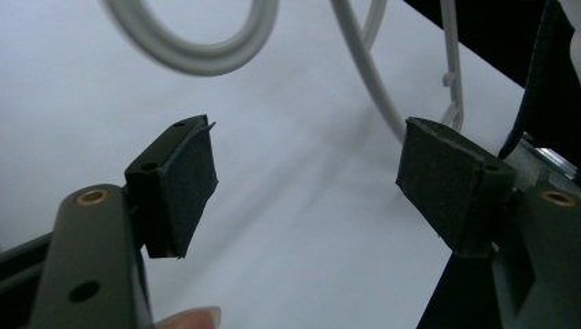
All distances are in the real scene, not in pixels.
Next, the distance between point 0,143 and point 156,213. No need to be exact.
roughly 0.21 m
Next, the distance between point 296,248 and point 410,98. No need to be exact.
roughly 0.25 m
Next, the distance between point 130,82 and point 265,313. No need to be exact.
roughly 0.22 m
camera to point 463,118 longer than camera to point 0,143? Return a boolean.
True
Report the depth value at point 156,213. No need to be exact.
About 0.08 m from the camera.
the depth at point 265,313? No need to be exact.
The depth is 0.21 m.
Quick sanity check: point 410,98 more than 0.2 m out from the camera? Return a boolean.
True
